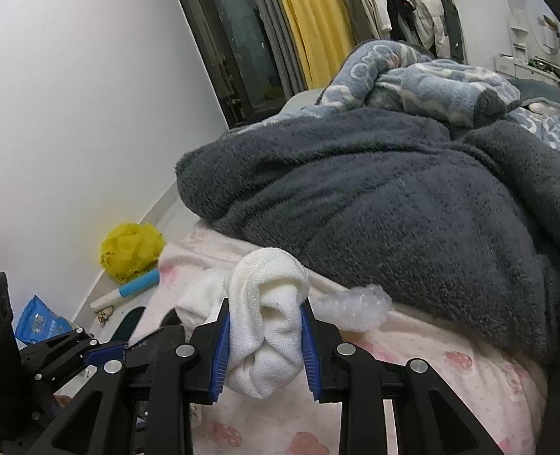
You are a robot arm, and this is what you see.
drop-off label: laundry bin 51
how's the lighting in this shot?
Bright and fairly even
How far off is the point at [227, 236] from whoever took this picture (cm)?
31.9 centimetres
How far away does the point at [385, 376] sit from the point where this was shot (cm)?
6.5 centimetres
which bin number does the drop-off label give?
The label gives laundry bin 51.
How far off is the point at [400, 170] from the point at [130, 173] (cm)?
140.1 centimetres
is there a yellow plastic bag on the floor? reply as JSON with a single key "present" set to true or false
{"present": true}
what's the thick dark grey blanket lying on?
It's lying on a pale pink floral sheet on the bed.
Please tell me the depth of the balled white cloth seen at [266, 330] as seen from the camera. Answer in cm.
9.8 centimetres
